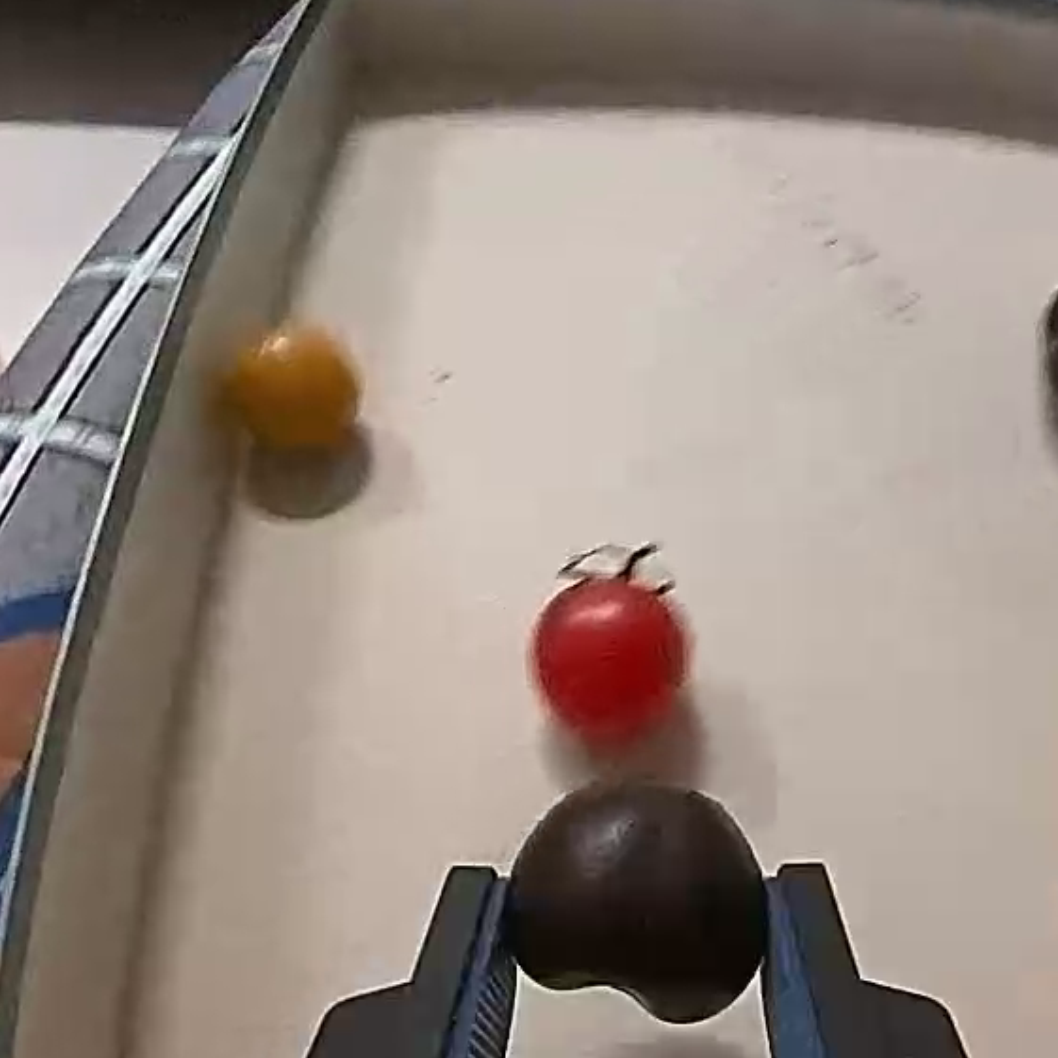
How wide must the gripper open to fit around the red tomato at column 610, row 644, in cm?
Best guess: 2.2 cm.

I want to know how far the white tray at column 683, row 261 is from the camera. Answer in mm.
About 220 mm from the camera.

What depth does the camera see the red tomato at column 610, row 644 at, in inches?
Roughly 6.0 in from the viewpoint.

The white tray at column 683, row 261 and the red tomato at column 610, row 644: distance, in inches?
Roughly 3.9 in in a straight line.

